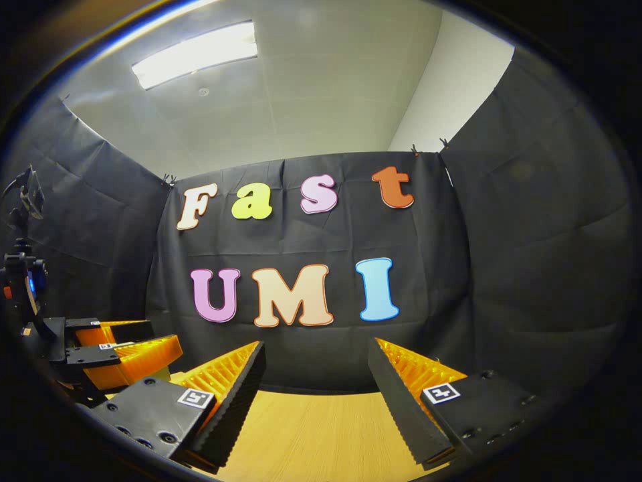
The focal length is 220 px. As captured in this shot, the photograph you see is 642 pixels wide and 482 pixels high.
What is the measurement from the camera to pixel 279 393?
69.4cm

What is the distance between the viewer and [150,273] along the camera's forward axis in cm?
111.1

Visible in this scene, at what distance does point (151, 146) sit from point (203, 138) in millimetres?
878

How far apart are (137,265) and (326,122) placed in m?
2.57

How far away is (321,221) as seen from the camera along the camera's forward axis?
1083 mm

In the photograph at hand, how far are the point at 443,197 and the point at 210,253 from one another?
1.32m

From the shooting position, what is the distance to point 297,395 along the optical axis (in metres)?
0.68

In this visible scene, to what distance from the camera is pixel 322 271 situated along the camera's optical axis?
0.97 m

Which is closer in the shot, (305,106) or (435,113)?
(435,113)

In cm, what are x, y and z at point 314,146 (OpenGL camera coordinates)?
(-7.0, 146.8, -276.9)

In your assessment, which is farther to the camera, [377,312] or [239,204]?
[239,204]

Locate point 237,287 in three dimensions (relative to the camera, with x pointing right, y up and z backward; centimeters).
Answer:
(-40.5, -24.7, -98.6)

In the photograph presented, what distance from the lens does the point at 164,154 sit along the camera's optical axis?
7.886ft

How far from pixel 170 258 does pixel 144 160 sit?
8.837 ft

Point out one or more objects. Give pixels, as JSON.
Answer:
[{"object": "desktop", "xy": [316, 428]}, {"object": "stand", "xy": [22, 268]}]

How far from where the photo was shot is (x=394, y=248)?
38.25 inches

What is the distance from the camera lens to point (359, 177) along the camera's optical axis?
1.19 metres

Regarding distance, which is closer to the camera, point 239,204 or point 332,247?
point 332,247
